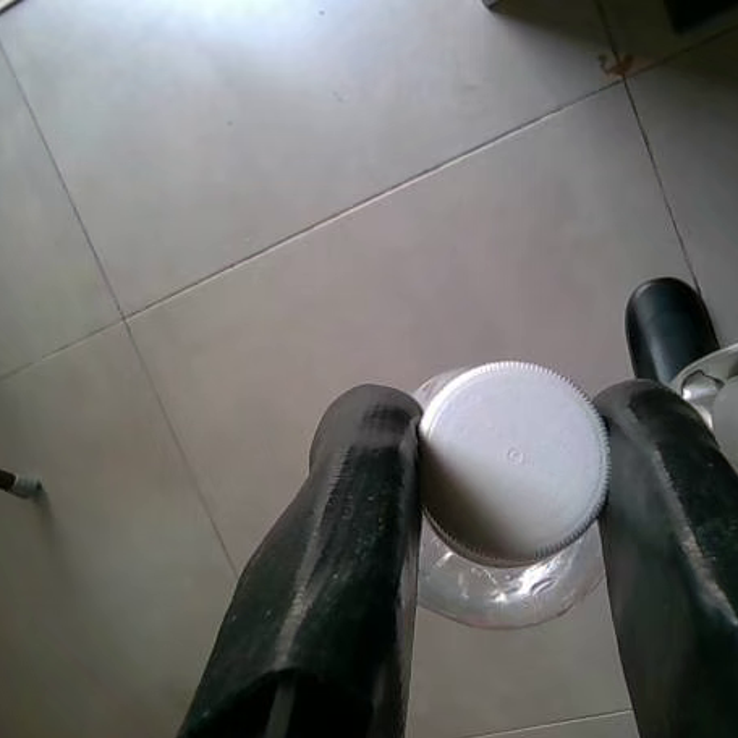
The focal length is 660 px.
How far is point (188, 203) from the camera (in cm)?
67.9
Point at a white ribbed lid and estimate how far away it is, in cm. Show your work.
Location: (512, 437)
Opposite edges: (513, 363), (513, 564)
Apparent size = 564 - 363 = 201 px
Real size ≈ 2.7 cm
Distance = focal length * real size / apparent size = 660 * 2.7 / 201 = 8.9 cm
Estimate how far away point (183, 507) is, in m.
0.76
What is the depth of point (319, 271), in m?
0.66
